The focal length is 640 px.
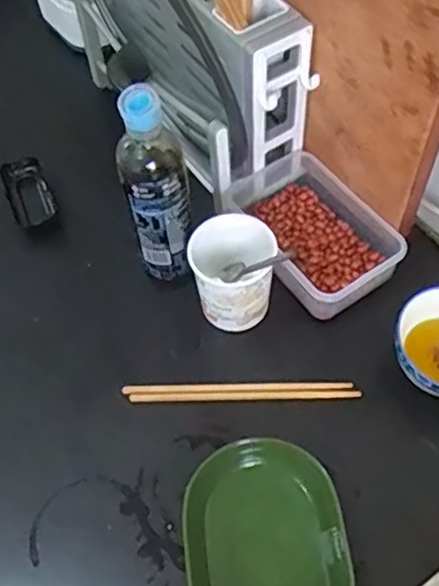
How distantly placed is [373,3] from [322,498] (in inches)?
16.96

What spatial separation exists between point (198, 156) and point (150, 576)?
488 mm

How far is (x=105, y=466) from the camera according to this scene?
621 millimetres

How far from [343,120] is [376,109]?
6.0cm

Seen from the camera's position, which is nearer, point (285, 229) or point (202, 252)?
point (202, 252)

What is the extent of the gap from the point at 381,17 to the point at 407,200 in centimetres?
18.0

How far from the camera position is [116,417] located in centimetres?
64.8

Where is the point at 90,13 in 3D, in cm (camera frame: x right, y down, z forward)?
(-15.9, -34.6, 81.0)

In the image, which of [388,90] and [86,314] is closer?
[388,90]

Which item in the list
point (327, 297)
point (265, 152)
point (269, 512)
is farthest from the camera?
point (265, 152)

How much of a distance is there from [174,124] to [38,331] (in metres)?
0.287

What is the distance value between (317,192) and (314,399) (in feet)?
0.851

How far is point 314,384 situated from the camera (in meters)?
0.653

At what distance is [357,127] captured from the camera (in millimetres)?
648

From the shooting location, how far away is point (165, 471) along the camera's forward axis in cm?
61.5

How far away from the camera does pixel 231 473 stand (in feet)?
1.928

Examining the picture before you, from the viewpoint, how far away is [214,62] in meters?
0.604

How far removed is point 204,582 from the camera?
0.556 metres

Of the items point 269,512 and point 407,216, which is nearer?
point 269,512

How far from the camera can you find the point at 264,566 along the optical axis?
1.826 ft

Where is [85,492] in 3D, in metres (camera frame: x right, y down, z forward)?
(-0.128, 0.191, 0.608)

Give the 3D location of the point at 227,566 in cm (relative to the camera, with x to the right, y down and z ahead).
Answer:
(0.7, 24.3, 55.9)

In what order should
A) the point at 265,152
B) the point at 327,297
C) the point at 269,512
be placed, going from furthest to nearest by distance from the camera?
the point at 265,152
the point at 327,297
the point at 269,512
